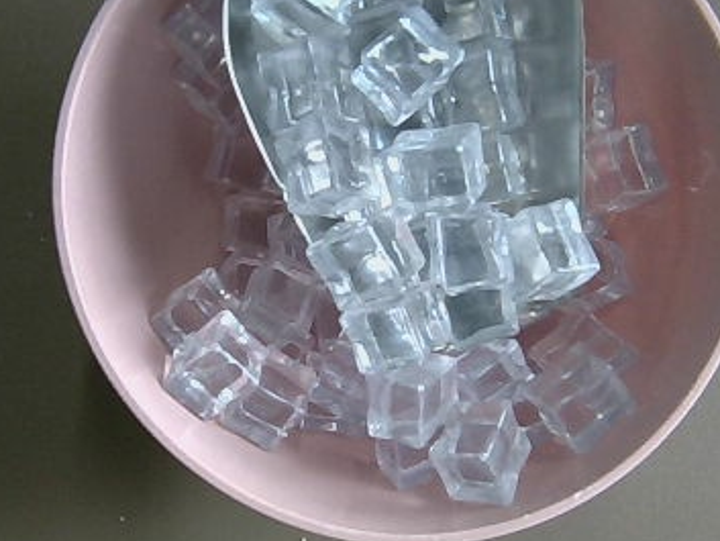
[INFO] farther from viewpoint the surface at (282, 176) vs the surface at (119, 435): The surface at (119, 435)
